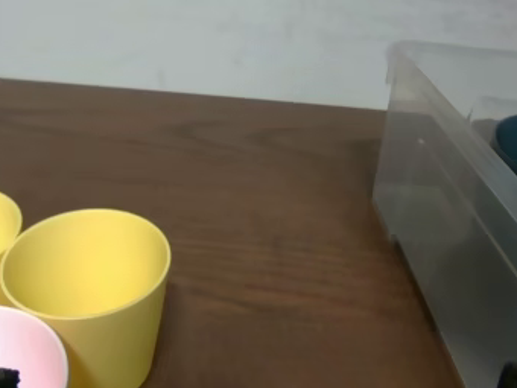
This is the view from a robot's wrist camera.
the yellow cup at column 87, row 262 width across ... 0.063m.
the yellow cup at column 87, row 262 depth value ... 0.274m.
